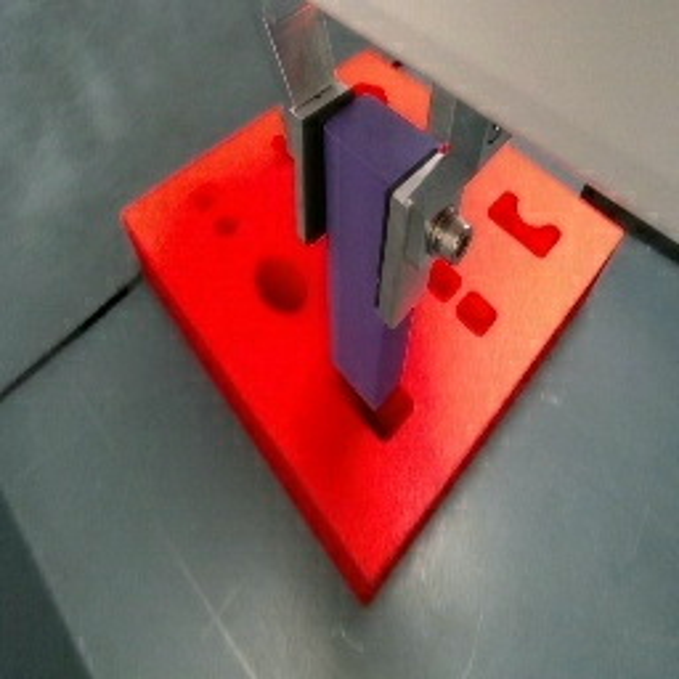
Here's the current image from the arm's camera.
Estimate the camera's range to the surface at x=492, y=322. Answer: roughly 0.237 m
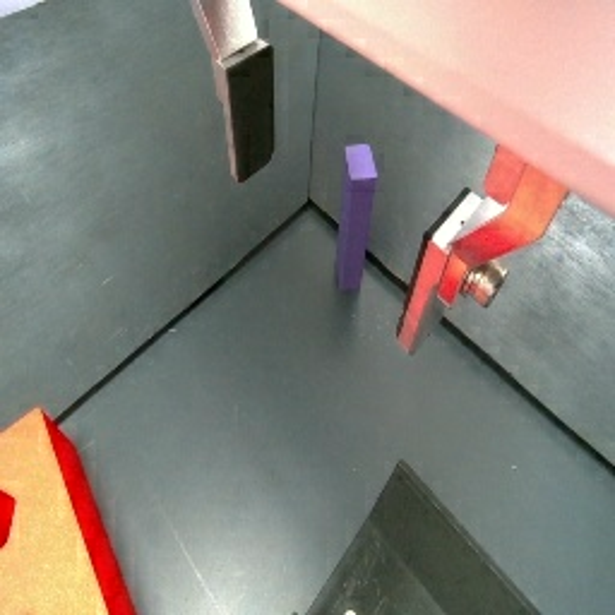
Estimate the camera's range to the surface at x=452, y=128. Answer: roughly 0.336 m
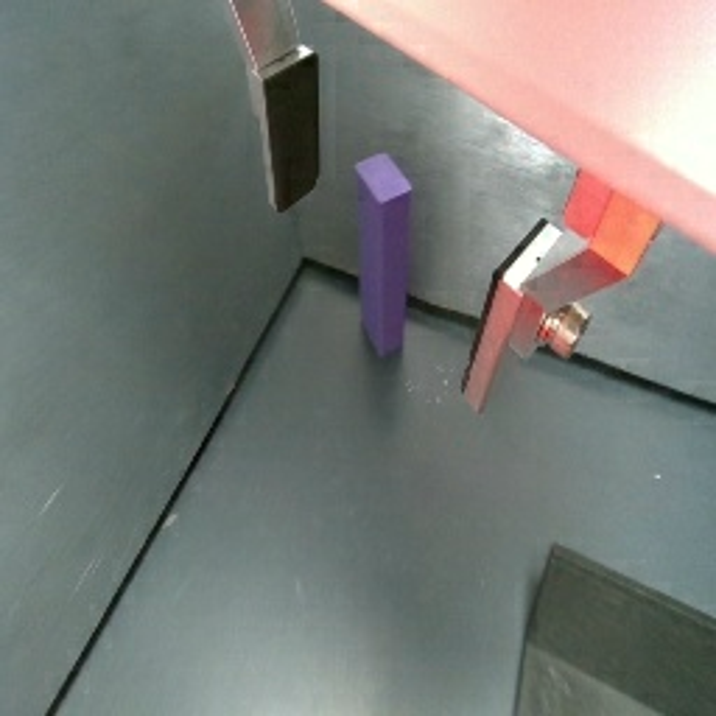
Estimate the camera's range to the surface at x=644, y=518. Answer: roughly 0.249 m
